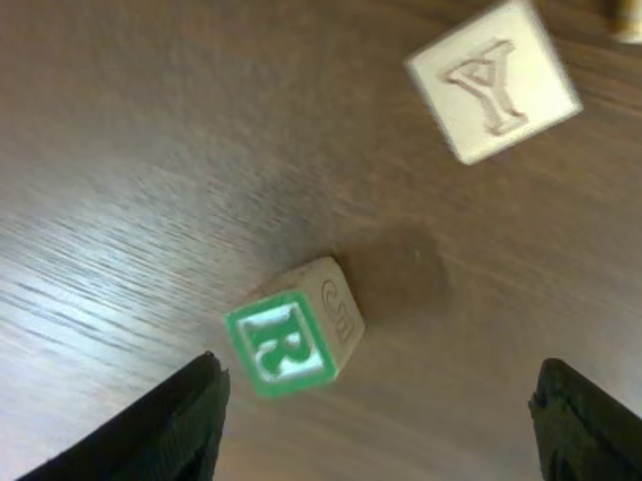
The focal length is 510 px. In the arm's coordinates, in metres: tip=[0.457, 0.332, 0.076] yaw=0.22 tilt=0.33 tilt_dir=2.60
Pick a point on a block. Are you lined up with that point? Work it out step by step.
Block: pixel (488, 76)
Going straight down, the gripper lands at: (435, 256)
Error right in the image ≈ 0.016 m
Error up in the image ≈ 0.057 m
Image right, in the arm's axes = (cos(yaw), sin(yaw)) = (cos(0.22), sin(0.22)) = (0.976, 0.218)
Image up, in the arm's axes = (-sin(yaw), cos(yaw)) = (-0.218, 0.976)
Move = error right × image right + error up × image up = 0.016 × (0.976, 0.218) + 0.057 × (-0.218, 0.976) = (0.003, 0.059) m
New position = tip + move = (0.457, 0.332) + (0.003, 0.059) = (0.460, 0.391) m
Distance to move = √(0.003² + 0.059²) = 0.059 m
Lined up (within 0.02 m)? 0.059 ≥ 0.02, so no
